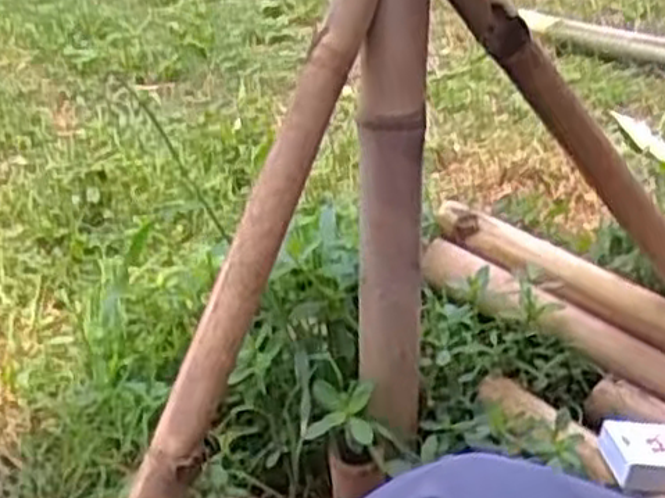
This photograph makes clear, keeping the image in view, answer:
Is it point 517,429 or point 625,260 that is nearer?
point 517,429

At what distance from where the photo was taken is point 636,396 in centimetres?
98.2

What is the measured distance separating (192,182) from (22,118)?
0.379 meters

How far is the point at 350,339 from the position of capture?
922 mm

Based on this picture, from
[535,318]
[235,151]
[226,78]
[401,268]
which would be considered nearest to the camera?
[401,268]

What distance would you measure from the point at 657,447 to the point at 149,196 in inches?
27.09

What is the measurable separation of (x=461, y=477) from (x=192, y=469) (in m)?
0.329

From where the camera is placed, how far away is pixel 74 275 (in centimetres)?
108.9

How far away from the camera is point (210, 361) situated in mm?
756

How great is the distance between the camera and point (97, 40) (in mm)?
1812

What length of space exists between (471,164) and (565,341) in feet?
1.536

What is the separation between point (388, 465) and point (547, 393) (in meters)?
0.218

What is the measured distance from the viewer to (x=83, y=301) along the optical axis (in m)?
1.043

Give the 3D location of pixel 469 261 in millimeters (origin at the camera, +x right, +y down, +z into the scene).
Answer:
(154, 14, 1077)

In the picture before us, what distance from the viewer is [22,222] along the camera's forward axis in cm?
118.3

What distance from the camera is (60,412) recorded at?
2.918 feet

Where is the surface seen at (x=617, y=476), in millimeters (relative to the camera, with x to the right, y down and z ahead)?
(254, 203, 866)

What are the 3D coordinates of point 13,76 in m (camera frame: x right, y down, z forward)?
(-0.546, -0.294, 1.649)

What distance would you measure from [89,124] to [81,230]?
0.389m

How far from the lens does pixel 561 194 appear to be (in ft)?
4.366

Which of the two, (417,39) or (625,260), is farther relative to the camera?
(625,260)

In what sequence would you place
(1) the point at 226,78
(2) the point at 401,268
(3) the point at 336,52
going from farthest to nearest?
(1) the point at 226,78
(2) the point at 401,268
(3) the point at 336,52

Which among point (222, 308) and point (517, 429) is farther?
point (517, 429)
